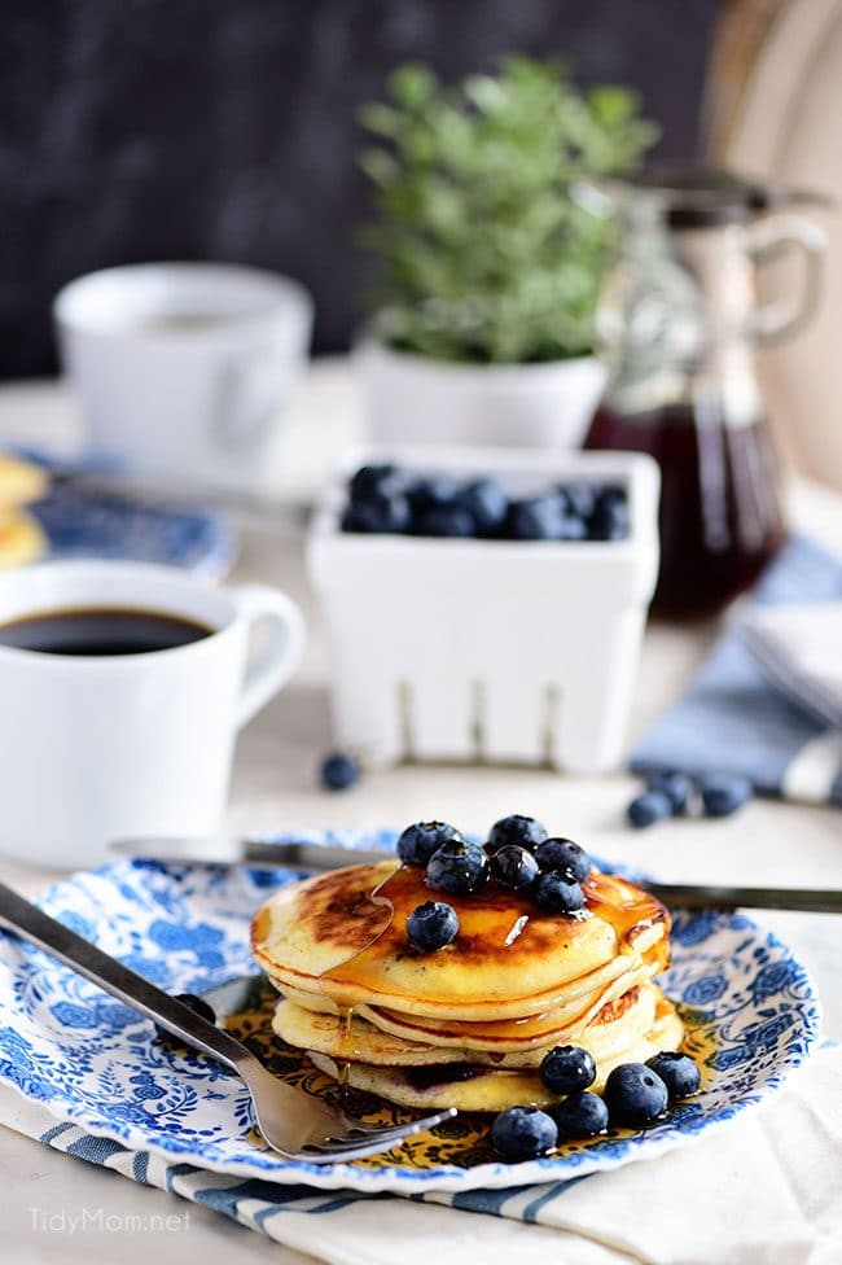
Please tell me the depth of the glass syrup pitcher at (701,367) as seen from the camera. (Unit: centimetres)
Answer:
Close to 90.3 centimeters.
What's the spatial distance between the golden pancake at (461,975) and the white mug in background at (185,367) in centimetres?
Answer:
43.2 centimeters
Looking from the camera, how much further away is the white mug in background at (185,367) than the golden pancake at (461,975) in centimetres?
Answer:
Just about 37.7 centimeters.
